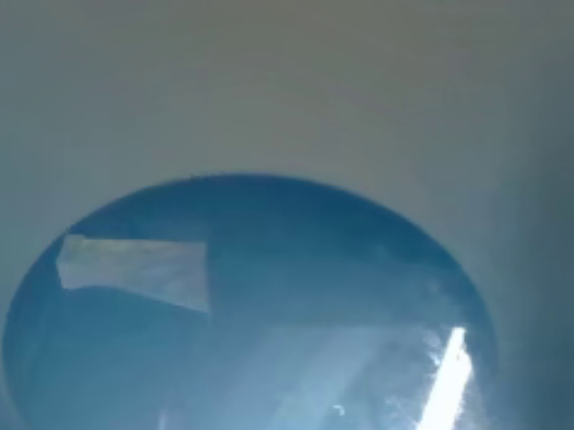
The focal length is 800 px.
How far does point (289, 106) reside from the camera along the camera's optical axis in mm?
55

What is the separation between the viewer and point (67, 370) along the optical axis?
66mm

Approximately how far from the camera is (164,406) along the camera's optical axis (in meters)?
0.068

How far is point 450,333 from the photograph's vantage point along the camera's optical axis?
0.064 meters

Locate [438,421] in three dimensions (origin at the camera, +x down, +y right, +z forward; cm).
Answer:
(1.8, 1.3, 6.9)

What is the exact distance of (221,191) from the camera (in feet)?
0.191

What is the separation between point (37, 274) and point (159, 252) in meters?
0.010

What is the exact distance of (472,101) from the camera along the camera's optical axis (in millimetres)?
54

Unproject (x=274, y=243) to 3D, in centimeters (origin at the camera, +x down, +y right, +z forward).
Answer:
(0.2, -0.1, 6.1)

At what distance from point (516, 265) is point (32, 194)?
0.121 feet

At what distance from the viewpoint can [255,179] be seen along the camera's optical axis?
58 millimetres

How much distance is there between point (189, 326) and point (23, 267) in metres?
0.014

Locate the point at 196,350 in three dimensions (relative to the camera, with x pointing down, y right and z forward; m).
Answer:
(0.011, -0.008, 0.066)

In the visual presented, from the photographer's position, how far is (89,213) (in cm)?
6.0

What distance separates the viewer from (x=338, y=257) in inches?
2.40

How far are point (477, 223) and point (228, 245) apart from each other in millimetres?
19
